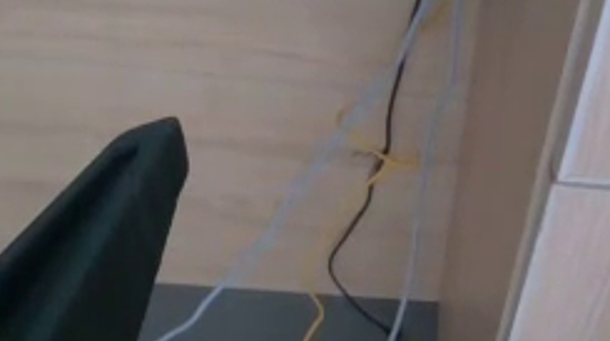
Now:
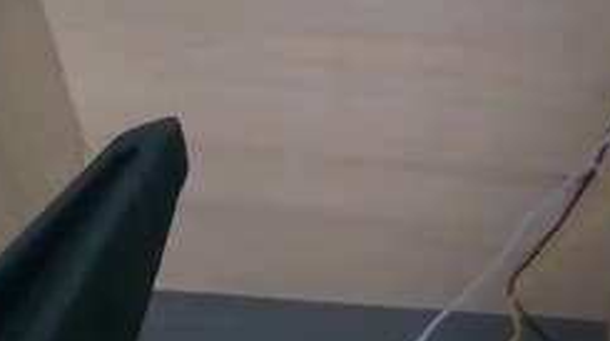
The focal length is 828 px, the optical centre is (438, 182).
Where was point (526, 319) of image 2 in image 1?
[346, 299]
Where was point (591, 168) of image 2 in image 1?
[382, 143]
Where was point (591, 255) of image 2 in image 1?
[402, 233]
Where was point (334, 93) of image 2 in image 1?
[106, 67]
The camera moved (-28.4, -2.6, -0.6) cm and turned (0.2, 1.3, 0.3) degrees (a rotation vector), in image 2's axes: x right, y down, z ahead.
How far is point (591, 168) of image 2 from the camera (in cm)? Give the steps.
In image 1: (382, 143)
Lens distortion: small
Corrected for the turn = (382, 143) rotated by (-0.2, -1.3, -0.3) degrees = (363, 146)
Disparity in x = 363 - 591 = -228 px
Pixels from centre = 363 - 438 = -75 px
Depth = (focal length · move right - pixels from centre · move ahead) / disparity = (828 · (-28.4) - (-75) · (-0.6)) / (-228) = (-23515.2 - 45) / (-228) = -23560.2 / (-228) = 103.3 cm
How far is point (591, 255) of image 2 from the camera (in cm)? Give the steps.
In image 1: (402, 233)
Lens distortion: small
Corrected for the turn = (402, 233) rotated by (-0.2, -1.3, -0.3) degrees = (383, 236)
Disparity in x = 383 - 591 = -208 px
Pixels from centre = 383 - 438 = -55 px
Depth = (focal length · move right - pixels from centre · move ahead) / disparity = (828 · (-28.4) - (-55) · (-0.6)) / (-208) = (-23515.2 - 33) / (-208) = -23548.2 / (-208) = 113.2 cm
